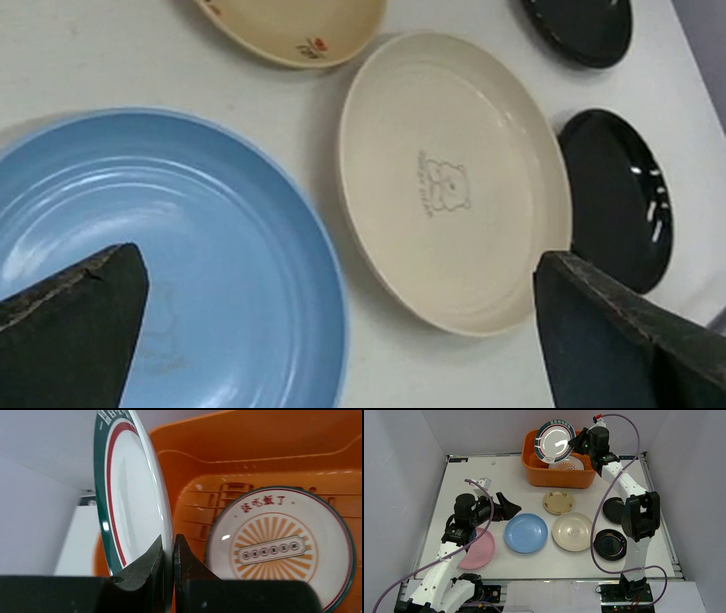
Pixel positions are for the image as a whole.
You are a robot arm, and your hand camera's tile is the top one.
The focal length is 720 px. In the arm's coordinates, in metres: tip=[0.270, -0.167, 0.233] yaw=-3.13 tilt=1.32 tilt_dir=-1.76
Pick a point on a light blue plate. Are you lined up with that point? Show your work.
Light blue plate: pixel (194, 288)
Spot straight below the gripper: (53, 362)
Gap right in the picture: about 0.059 m
Gap up in the picture: about 0.040 m
Picture right, in the arm's axes = (cos(yaw), sin(yaw)) = (cos(-3.13), sin(-3.13)) = (-1.000, -0.012)
Picture up, in the arm's axes = (-sin(yaw), cos(yaw)) = (0.012, -1.000)
Move = gap right * picture right + gap up * picture up = 0.059 * (-1.000, -0.012) + 0.040 * (0.012, -1.000) = (-0.059, -0.041) m
Target = tip + move = (0.270, -0.167) + (-0.059, -0.041) = (0.211, -0.208) m
Distance to move = sqrt((-0.059)^2 + (-0.041)^2) = 0.072 m
Lined up (within 0.02 m)? 0.072 >= 0.02, so no
